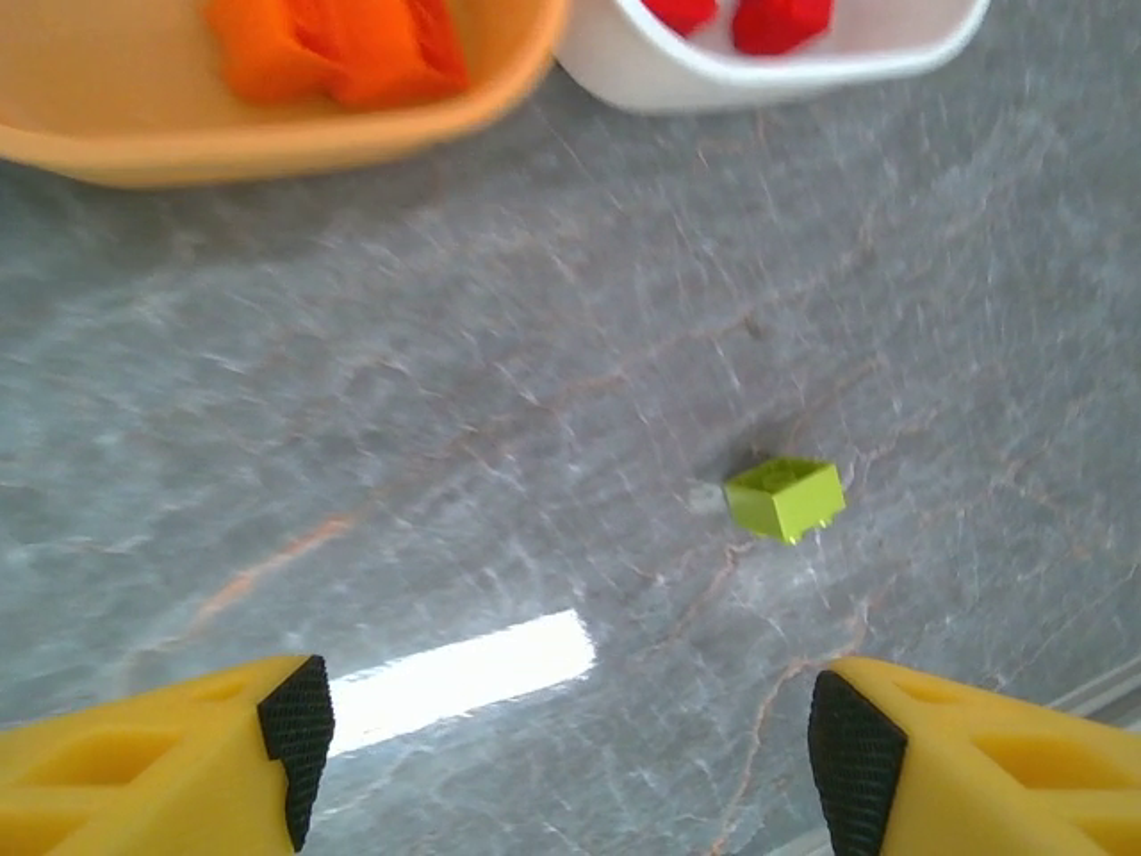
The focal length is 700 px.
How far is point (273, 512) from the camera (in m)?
0.220
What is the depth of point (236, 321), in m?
0.213
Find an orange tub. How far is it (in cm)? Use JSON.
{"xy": [116, 98], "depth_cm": 19.4}
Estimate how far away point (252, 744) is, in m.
0.071
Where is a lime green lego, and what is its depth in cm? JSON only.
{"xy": [787, 498], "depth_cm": 26.0}
